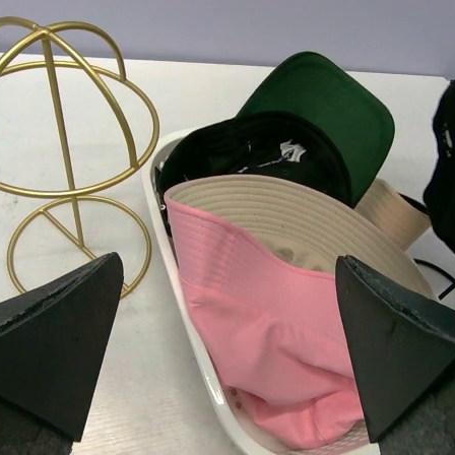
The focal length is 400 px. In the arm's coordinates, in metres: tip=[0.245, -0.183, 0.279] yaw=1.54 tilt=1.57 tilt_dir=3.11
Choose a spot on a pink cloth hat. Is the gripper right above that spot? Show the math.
Pink cloth hat: pixel (271, 333)
Where the gripper would land: (167, 420)
Gap right in the image ~ 0.070 m
Gap up in the image ~ 0.051 m
Image right, in the arm's axes = (cos(yaw), sin(yaw)) = (cos(1.54), sin(1.54)) = (0.031, 1.000)
Image up, in the arm's axes = (-sin(yaw), cos(yaw)) = (-1.000, 0.031)
Move = gap right * image right + gap up * image up = 0.070 * (0.031, 1.000) + 0.051 * (-1.000, 0.031) = (-0.049, 0.072) m
Goal = tip + move = (0.245, -0.183) + (-0.049, 0.072) = (0.196, -0.111) m
Length of the move = sqrt((-0.049)**2 + 0.072**2) = 0.087 m
Lined up (within 0.02 m)? 0.087 >= 0.02, so no
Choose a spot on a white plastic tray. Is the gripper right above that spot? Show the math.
White plastic tray: pixel (212, 385)
Where the gripper would land: (167, 420)
Gap right in the image ~ 0.025 m
Gap up in the image ~ 0.007 m
Image right, in the arm's axes = (cos(yaw), sin(yaw)) = (cos(1.54), sin(1.54)) = (0.031, 1.000)
Image up, in the arm's axes = (-sin(yaw), cos(yaw)) = (-1.000, 0.031)
Move = gap right * image right + gap up * image up = 0.025 * (0.031, 1.000) + 0.007 * (-1.000, 0.031) = (-0.006, 0.025) m
Goal = tip + move = (0.245, -0.183) + (-0.006, 0.025) = (0.239, -0.158) m
Length of the move = sqrt((-0.006)**2 + 0.025**2) = 0.026 m
Lined up (within 0.02 m)? 0.026 >= 0.02, so no
